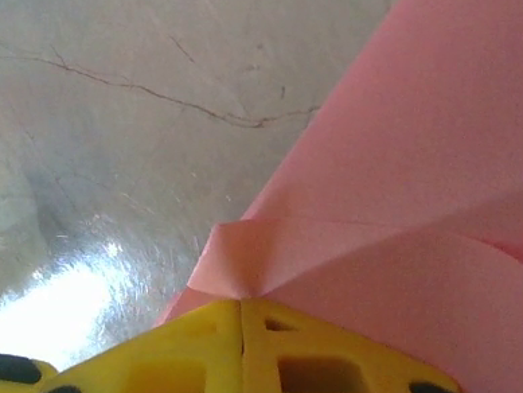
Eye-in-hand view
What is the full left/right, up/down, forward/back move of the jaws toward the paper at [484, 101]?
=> Right by 0.022 m, up by 0.053 m, back by 0.021 m.
